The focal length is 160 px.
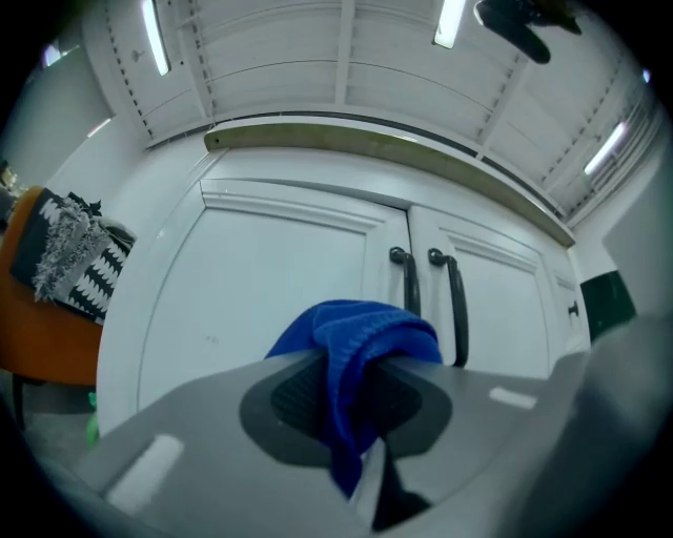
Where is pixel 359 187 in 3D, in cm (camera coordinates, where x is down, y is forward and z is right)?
(-9.6, 17.5, 2.3)

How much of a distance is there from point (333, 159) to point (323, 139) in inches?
1.56

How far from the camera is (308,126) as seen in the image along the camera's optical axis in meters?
0.180

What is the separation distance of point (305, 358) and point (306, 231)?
110 millimetres

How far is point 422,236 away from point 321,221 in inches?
4.15

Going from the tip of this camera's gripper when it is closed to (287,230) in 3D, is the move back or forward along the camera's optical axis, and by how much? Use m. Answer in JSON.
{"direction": "forward", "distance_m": 0.037}

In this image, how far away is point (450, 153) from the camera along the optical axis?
0.183 m

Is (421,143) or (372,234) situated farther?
(421,143)

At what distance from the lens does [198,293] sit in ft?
0.365

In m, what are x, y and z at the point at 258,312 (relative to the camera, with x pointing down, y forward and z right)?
(0.034, 0.113, -0.063)

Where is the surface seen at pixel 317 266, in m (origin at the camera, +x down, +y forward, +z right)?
(-0.002, 0.133, -0.019)

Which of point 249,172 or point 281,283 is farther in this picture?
point 249,172

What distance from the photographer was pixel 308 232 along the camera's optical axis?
0.148 meters

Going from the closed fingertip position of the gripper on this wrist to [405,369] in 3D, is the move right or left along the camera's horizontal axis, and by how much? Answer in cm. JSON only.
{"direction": "right", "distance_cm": 2.4}

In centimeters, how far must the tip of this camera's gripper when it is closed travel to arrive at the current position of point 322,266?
6.4

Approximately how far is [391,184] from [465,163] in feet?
0.475

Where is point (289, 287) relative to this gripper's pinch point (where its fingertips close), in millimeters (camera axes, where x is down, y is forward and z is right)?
(-38, 14, -48)

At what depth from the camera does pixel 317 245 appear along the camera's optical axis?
0.467ft

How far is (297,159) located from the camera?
192 millimetres

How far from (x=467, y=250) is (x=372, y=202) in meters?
0.126

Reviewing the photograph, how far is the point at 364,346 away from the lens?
8.2 cm

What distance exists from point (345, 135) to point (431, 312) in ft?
0.812

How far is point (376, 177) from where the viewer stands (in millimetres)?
188

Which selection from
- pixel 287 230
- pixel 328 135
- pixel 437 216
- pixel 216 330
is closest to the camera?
pixel 216 330

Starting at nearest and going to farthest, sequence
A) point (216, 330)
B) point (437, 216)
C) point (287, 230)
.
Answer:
point (216, 330)
point (287, 230)
point (437, 216)

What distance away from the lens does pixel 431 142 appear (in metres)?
0.192

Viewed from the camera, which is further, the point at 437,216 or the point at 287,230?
the point at 437,216
